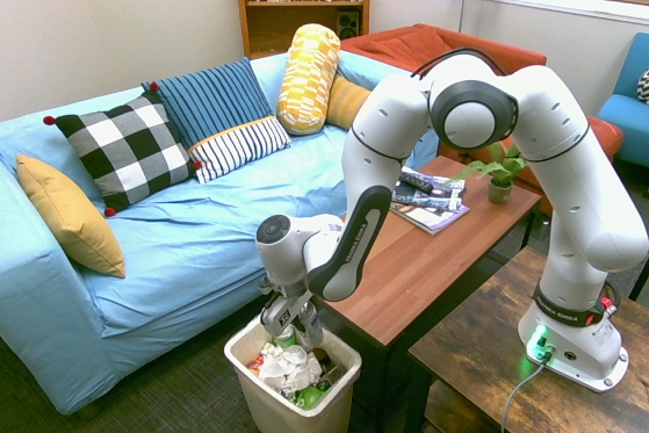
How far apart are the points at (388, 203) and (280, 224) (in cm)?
21.6
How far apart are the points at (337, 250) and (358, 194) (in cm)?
11.4
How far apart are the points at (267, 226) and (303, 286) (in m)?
0.158
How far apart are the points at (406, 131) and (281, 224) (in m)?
0.296
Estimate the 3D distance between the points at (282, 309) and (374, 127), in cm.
44.3
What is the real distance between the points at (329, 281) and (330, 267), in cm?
2.6
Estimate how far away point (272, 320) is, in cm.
94.4
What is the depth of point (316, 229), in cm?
88.8
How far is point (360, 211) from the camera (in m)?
0.776
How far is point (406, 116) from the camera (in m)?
0.729
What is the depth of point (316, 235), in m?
0.885
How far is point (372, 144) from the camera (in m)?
0.752
